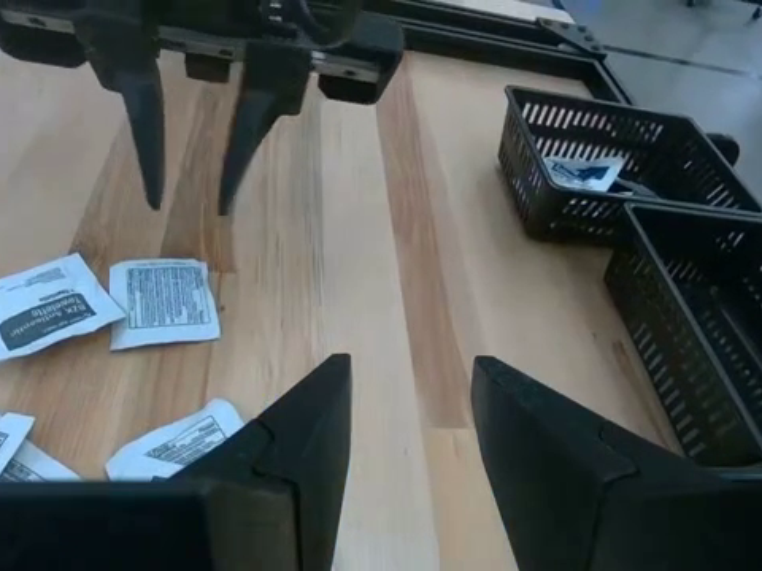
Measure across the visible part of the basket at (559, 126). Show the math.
Actual size ≈ 16.3 cm
Edge pixels: (499, 160), (745, 187)
Apparent size = √((745 − 499)² + (187 − 160)²) = 247 px
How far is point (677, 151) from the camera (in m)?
0.39
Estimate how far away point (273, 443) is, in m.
0.07
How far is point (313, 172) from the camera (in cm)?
34.1
